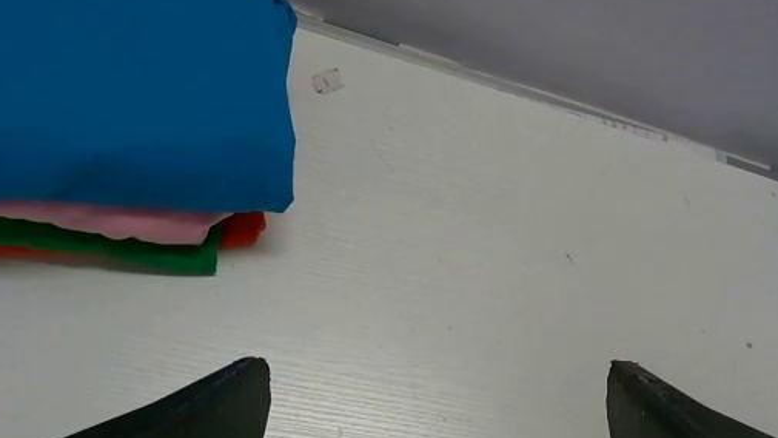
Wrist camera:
From the fingertips, how far forward (along the gripper axis) is the cloth seen at (131,64)?
approx. 26.1 cm
Should the hand be moved left or right to match up with the cloth seen at (131,64)?
left
